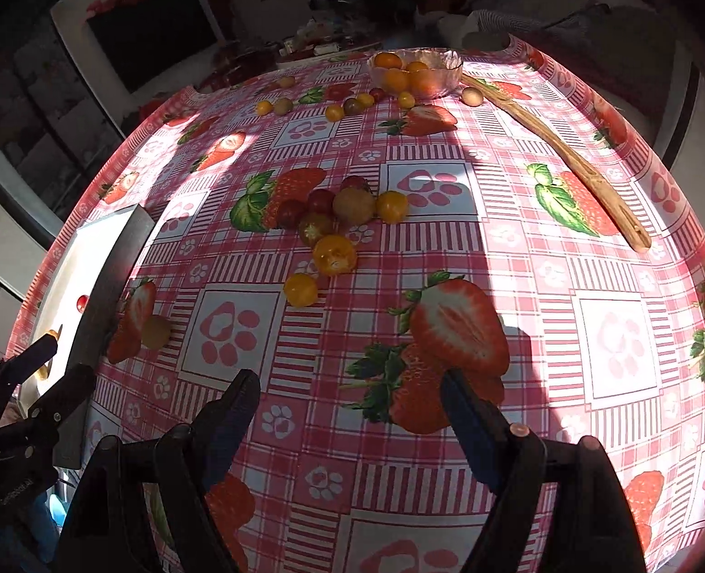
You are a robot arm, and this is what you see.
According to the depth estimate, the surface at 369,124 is 262mm from the camera.
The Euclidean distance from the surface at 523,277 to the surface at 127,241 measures 345mm.
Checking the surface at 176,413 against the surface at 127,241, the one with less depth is the surface at 176,413.
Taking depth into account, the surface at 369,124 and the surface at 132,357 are 315mm apart.
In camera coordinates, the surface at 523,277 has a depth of 145mm.
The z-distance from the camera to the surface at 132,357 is 172mm.
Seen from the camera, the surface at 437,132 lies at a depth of 234mm.
